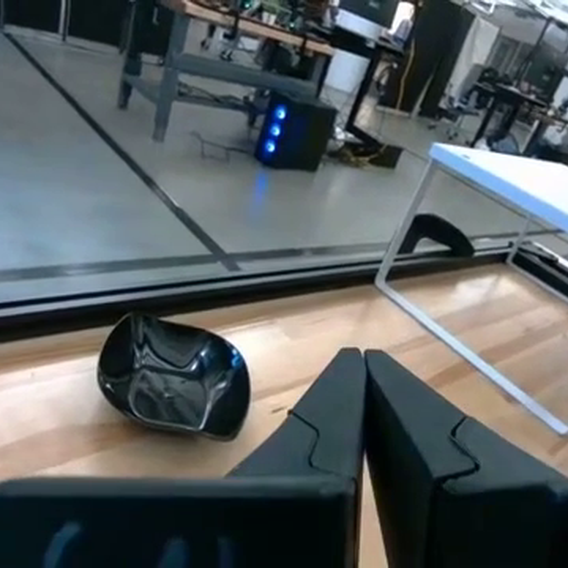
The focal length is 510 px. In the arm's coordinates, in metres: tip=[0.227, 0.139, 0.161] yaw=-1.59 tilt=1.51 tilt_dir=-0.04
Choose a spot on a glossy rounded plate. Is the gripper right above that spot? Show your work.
Glossy rounded plate: pixel (172, 374)
Where the gripper would land: below the image
Gap right in the image ~ -0.053 m
Gap up in the image ~ 0.160 m
Image right, in the arm's axes = (cos(yaw), sin(yaw)) = (cos(-1.59), sin(-1.59)) = (-0.019, -1.000)
Image up, in the arm's axes = (-sin(yaw), cos(yaw)) = (1.000, -0.019)
Move = gap right * image right + gap up * image up = -0.053 * (-0.019, -1.000) + 0.160 * (1.000, -0.019) = (0.161, 0.050) m
Target = tip + move = (0.227, 0.139) + (0.161, 0.050) = (0.388, 0.189) m
Length of the move = sqrt(0.161**2 + 0.050**2) = 0.169 m
Lined up (within 0.02 m)? 0.169 >= 0.02, so no
